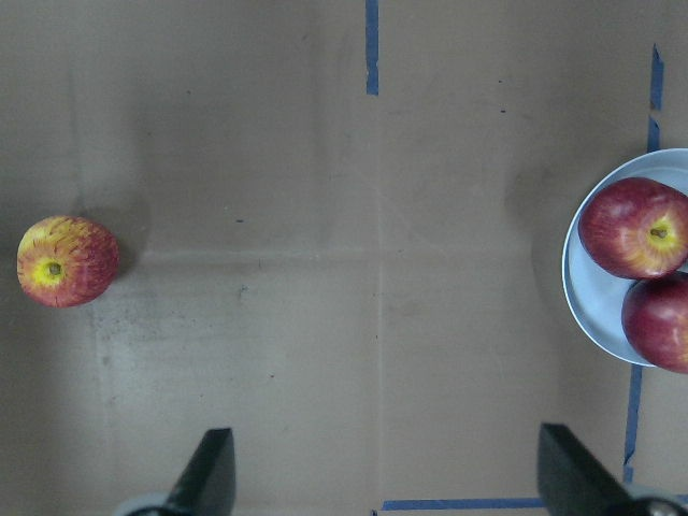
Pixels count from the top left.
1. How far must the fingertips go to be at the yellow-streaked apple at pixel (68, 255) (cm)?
30.7 cm
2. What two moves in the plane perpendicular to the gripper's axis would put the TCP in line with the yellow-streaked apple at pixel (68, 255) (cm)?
left: 21.8 cm, up: 3.6 cm
